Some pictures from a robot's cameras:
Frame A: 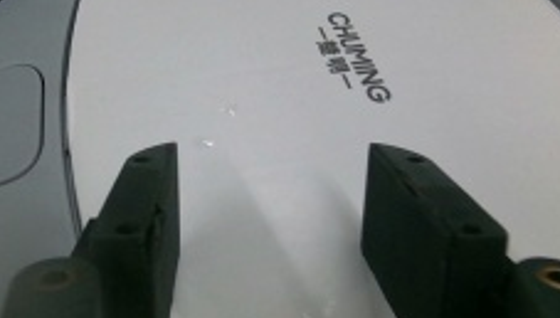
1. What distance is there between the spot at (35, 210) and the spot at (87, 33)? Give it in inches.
~2.4 in
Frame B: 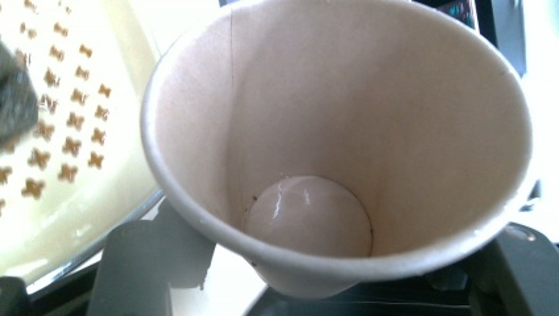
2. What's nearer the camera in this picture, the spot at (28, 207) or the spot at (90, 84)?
the spot at (28, 207)
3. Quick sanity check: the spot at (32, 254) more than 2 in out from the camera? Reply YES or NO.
YES
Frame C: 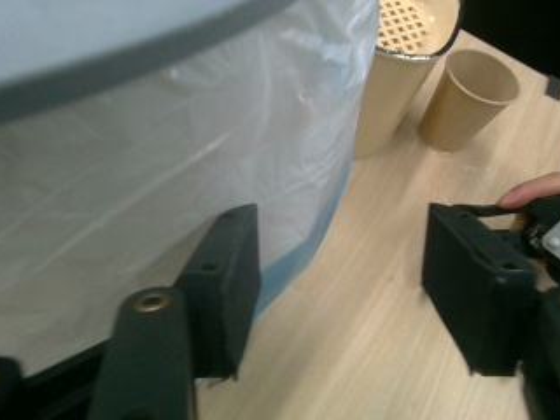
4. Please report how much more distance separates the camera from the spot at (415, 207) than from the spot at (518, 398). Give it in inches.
~3.0 in
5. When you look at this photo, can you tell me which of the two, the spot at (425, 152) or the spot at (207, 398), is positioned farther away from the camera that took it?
the spot at (425, 152)
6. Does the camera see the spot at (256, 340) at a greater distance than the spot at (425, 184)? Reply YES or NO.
NO
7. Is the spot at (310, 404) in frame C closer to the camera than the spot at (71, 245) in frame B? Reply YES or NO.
NO
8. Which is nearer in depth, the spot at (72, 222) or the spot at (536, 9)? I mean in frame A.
the spot at (72, 222)
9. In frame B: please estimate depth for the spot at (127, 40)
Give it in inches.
~5.4 in
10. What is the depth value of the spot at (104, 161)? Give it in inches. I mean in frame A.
~4.8 in
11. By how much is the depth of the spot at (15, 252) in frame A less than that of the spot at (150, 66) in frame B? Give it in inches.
1.2 in
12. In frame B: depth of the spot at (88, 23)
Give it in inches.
~5.1 in
